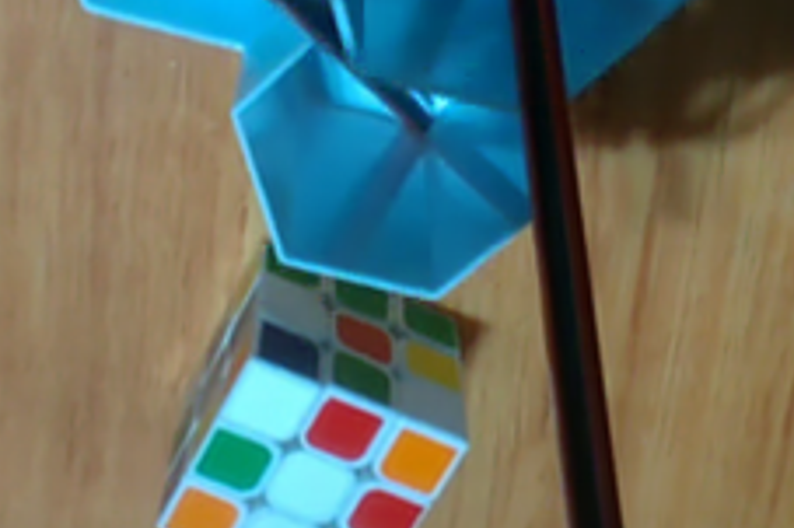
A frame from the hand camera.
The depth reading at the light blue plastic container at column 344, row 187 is 339 mm.
